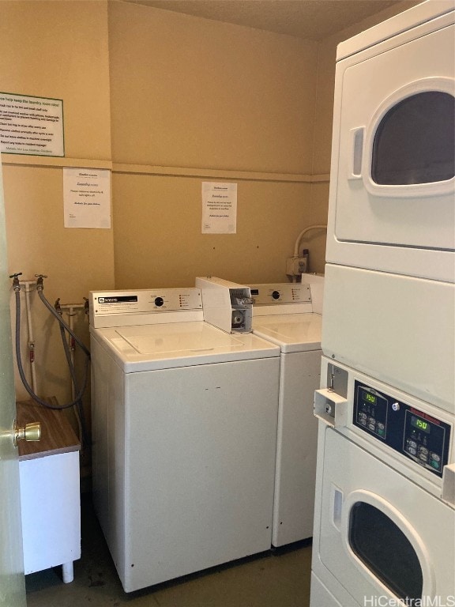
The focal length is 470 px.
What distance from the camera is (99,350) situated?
203cm

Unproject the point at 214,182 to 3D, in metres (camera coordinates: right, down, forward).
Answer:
(-0.07, -0.67, 2.60)

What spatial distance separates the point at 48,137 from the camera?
212 cm

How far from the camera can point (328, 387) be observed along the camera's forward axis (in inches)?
49.7

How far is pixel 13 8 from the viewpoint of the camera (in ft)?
6.46

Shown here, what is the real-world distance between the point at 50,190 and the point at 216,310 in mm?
933

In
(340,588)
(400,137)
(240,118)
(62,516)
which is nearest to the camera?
(400,137)

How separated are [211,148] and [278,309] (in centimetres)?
95

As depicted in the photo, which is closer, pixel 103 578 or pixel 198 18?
pixel 103 578

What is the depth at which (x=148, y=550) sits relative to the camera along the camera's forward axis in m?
1.80

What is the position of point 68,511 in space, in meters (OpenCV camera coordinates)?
(-0.62, 0.82, 1.85)

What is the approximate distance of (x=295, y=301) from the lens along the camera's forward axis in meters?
2.55

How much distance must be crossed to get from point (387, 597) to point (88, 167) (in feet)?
6.58

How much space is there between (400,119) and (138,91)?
5.64 feet

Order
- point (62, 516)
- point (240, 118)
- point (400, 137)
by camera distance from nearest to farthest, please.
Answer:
point (400, 137) < point (62, 516) < point (240, 118)

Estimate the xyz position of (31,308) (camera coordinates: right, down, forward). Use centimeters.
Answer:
(-91, 2, 219)

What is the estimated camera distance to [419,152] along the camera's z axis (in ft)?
3.17

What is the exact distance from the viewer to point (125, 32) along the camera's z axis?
89.5 inches

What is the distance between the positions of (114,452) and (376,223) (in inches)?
52.9

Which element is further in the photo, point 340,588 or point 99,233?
point 99,233

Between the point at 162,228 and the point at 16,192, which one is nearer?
the point at 16,192

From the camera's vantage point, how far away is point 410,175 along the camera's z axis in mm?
981

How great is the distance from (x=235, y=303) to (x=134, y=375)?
614 millimetres
